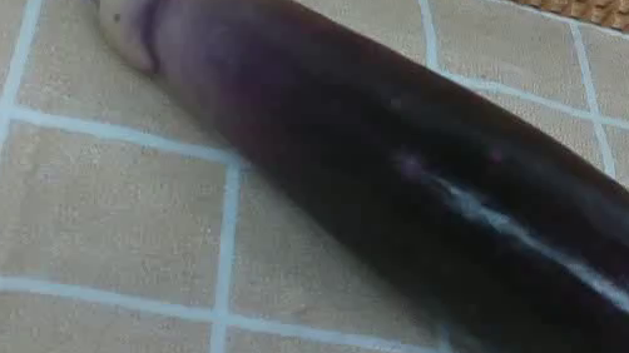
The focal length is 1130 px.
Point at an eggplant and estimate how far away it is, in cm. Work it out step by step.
Pixel: (430, 210)
Endpoints: (333, 237), (444, 78)
Span in pixels = √((444 - 333)² + (237 - 78)²) = 194 px
Actual span ≈ 3.8 cm
Distance = focal length · actual span / span in pixels = 1130 · 3.8 / 194 = 22.1 cm
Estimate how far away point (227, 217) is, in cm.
24.1
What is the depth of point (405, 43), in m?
0.294
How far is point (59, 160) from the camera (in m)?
0.234
